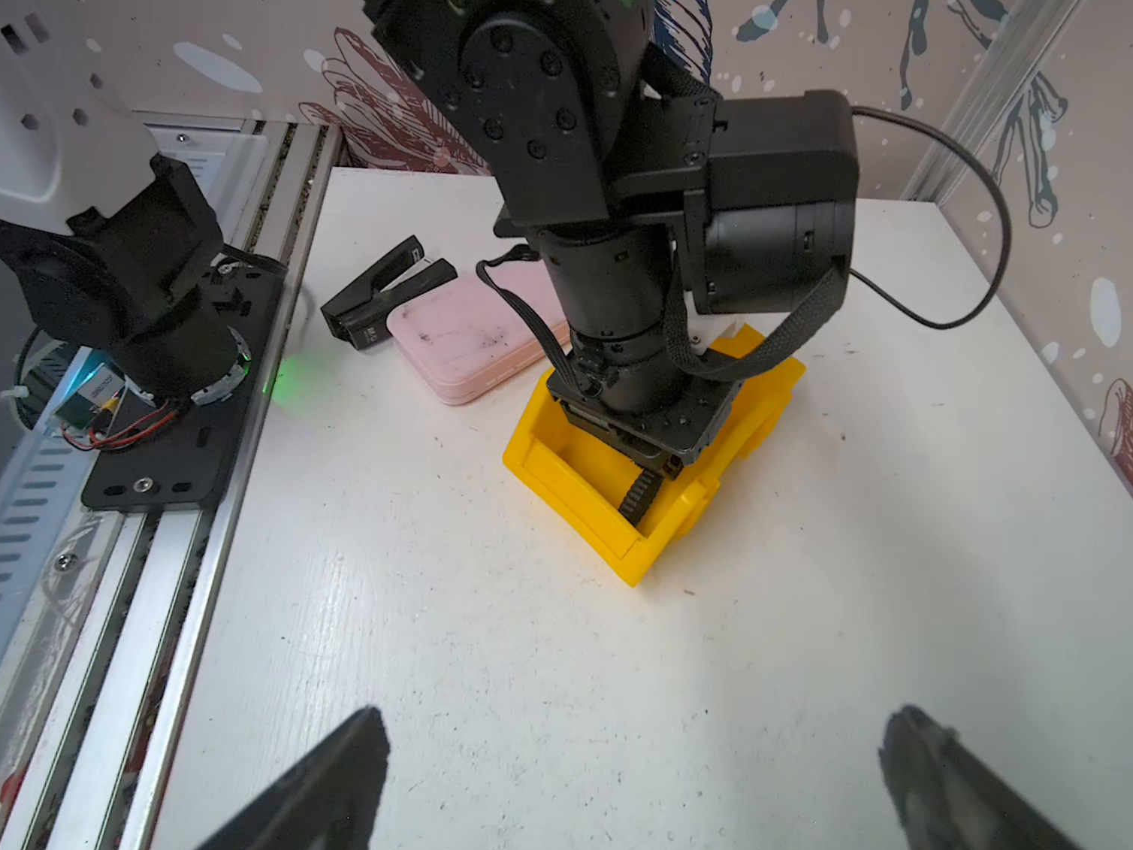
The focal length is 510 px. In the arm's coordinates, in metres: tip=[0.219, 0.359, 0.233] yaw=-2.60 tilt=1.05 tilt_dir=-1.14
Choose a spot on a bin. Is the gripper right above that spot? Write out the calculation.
Bin: pixel (584, 500)
Spot straight below the gripper: (560, 773)
Offset right in the picture ≈ 0.002 m
Offset up in the picture ≈ 0.137 m
Picture right, in the arm's axes = (cos(yaw), sin(yaw)) = (cos(-2.60), sin(-2.60)) = (-0.857, -0.516)
Picture up, in the arm's axes = (-sin(yaw), cos(yaw)) = (0.516, -0.857)
Move = offset right × picture right + offset up × picture up = 0.002 × (-0.857, -0.516) + 0.137 × (0.516, -0.857) = (0.069, -0.118) m
Target = tip + move = (0.219, 0.359) + (0.069, -0.118) = (0.288, 0.241) m
Length of the move = √(0.069² + (-0.118)²) = 0.137 m
Lined up (within 0.02 m)? 0.137 ≥ 0.02, so no
